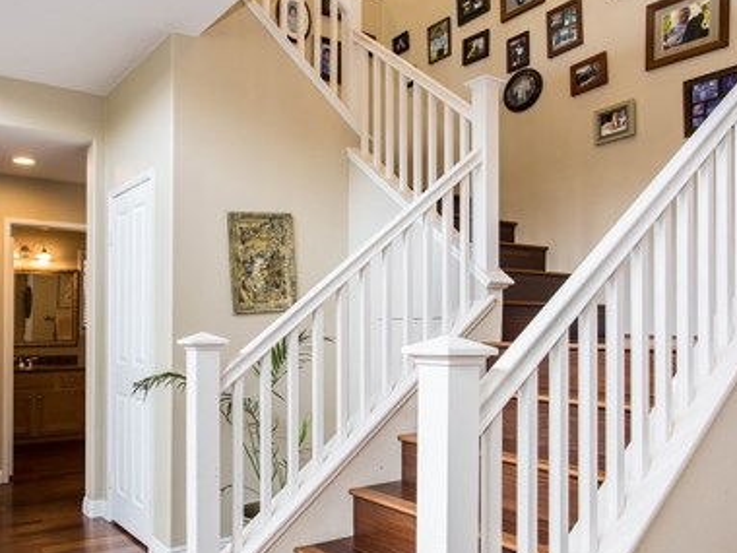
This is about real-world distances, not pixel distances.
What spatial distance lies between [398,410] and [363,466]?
281mm

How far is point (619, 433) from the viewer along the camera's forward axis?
1.70m

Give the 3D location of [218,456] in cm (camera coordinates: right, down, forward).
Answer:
(-53, 64, 224)

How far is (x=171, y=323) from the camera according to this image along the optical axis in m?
3.25

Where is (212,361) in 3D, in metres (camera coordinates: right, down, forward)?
(-0.55, 0.30, 2.24)

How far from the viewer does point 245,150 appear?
11.6 ft

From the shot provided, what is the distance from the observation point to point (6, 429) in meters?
4.84

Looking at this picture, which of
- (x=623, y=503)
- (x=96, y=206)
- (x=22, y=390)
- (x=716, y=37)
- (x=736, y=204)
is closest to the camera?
(x=623, y=503)

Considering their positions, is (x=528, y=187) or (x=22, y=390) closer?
(x=528, y=187)

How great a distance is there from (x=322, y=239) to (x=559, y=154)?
1552 mm

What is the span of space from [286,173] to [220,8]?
899mm

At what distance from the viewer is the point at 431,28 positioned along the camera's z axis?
5162 millimetres

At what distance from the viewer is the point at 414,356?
140cm

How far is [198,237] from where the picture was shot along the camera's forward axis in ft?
11.0

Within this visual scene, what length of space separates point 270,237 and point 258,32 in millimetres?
1127

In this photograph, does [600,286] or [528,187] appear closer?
[600,286]

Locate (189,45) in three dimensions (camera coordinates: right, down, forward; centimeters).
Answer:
(-92, -117, 340)

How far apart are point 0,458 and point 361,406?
3651 mm

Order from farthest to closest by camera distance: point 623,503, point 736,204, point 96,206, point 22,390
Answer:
1. point 22,390
2. point 96,206
3. point 736,204
4. point 623,503

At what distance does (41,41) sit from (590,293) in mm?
3025

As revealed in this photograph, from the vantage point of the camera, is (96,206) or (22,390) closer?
(96,206)

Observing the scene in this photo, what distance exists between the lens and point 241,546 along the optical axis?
2305mm

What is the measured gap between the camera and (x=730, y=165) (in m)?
2.13
